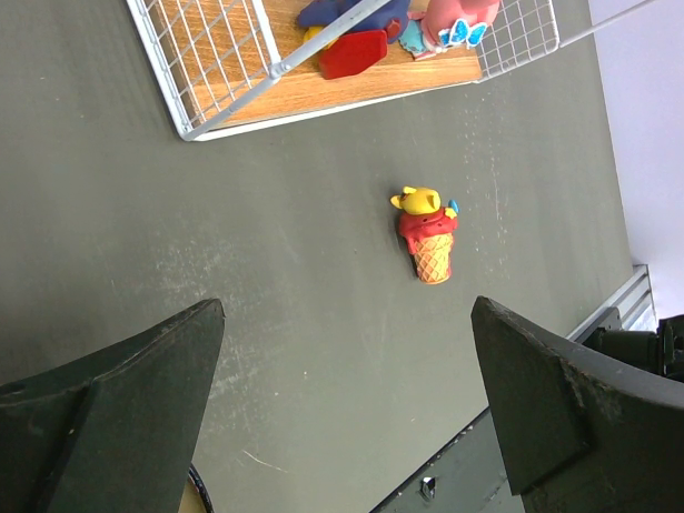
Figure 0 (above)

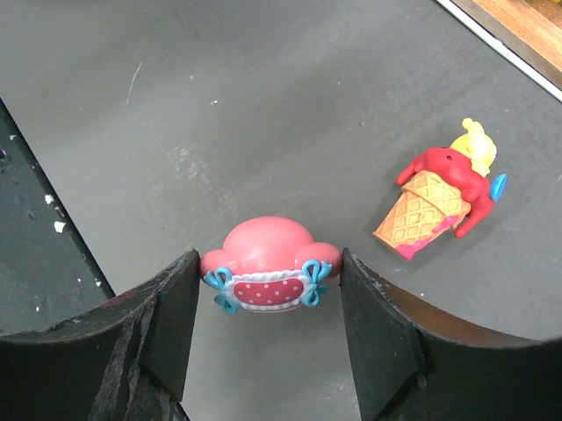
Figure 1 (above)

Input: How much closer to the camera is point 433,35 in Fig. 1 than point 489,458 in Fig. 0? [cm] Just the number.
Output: 16.5
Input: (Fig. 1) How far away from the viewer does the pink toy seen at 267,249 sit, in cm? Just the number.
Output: 13.0
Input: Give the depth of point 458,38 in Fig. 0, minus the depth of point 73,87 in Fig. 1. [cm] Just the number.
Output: 8.3
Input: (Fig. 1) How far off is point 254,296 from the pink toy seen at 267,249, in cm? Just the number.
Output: 1.8
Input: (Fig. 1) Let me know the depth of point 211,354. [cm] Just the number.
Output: 17.3
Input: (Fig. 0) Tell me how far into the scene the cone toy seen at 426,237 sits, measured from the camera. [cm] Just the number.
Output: 29.4
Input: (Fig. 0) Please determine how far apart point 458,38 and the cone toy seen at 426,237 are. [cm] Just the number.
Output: 13.3
